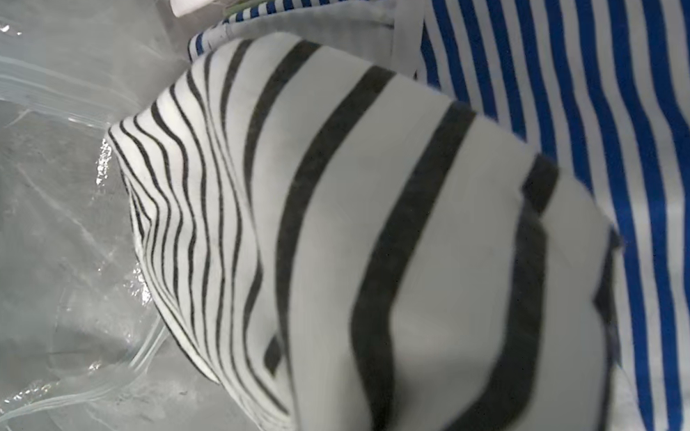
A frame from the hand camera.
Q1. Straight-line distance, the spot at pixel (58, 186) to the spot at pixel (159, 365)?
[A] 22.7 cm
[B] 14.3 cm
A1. [B]

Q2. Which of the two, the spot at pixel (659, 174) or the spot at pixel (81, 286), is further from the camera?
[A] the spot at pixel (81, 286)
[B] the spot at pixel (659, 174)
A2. [A]

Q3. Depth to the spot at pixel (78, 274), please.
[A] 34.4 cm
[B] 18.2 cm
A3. [A]

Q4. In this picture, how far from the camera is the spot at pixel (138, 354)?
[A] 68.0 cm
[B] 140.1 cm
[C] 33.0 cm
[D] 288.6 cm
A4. [C]

